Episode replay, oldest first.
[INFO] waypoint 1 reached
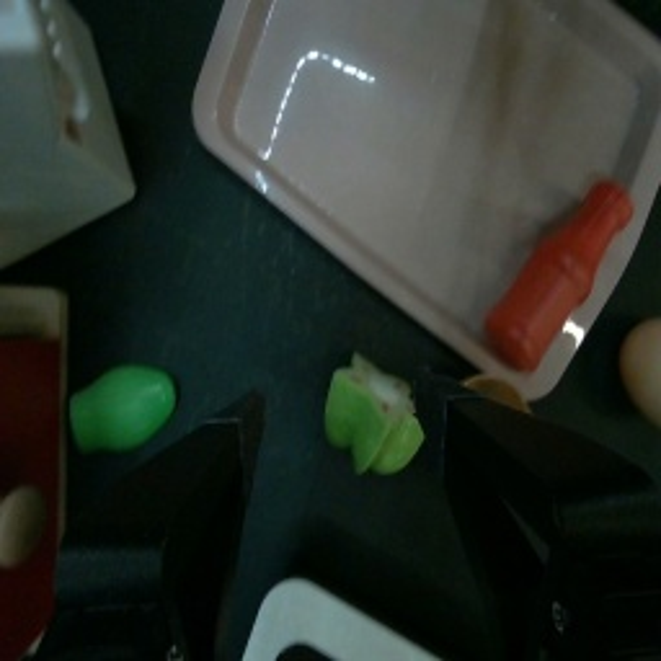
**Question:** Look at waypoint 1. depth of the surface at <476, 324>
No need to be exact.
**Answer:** About 21 cm

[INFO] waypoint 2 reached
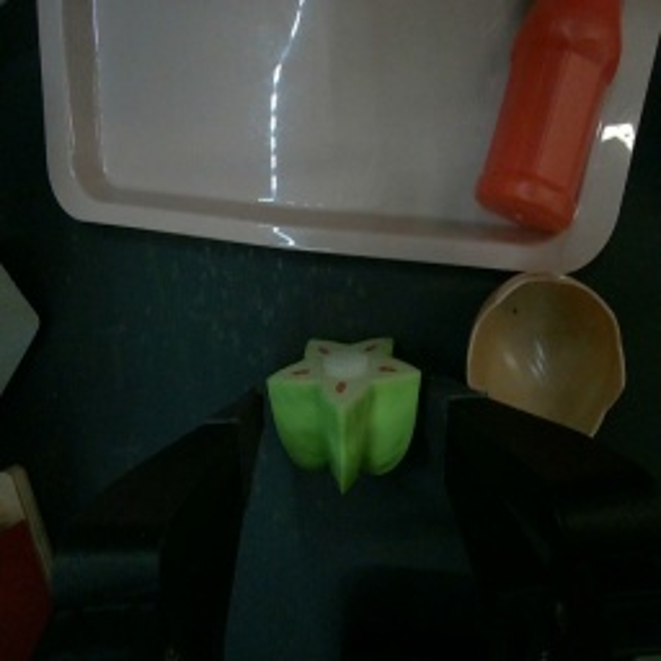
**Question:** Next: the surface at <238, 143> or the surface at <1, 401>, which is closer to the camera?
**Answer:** The surface at <238, 143>

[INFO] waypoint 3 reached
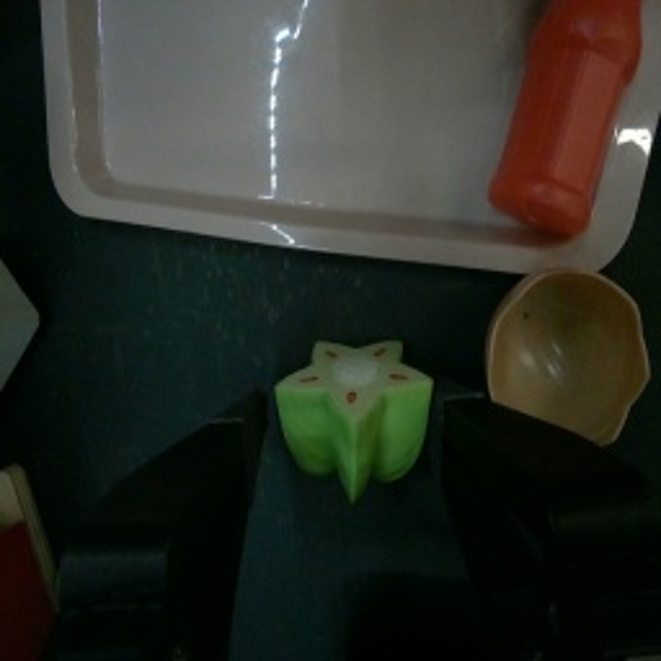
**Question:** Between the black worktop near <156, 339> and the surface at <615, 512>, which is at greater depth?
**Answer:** The black worktop near <156, 339>

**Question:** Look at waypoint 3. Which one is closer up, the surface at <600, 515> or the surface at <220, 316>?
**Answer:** The surface at <600, 515>

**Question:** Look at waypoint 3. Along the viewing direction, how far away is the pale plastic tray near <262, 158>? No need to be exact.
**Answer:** About 15 cm

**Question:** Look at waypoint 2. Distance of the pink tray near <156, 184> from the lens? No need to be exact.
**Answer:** About 17 cm

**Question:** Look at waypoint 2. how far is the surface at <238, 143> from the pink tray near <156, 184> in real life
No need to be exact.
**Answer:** About 4 cm

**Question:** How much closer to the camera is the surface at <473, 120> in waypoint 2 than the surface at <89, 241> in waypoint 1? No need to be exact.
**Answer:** 7 cm

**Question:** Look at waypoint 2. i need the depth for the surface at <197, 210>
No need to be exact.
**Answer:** About 16 cm

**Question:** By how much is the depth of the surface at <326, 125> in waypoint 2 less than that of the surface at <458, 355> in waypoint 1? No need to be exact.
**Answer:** 6 cm

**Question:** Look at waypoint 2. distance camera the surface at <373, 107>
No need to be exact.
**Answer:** About 15 cm

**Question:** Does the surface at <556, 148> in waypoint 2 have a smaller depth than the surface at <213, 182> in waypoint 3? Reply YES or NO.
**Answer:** YES

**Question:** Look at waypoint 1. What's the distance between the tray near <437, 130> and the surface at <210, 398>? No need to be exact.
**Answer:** About 16 cm

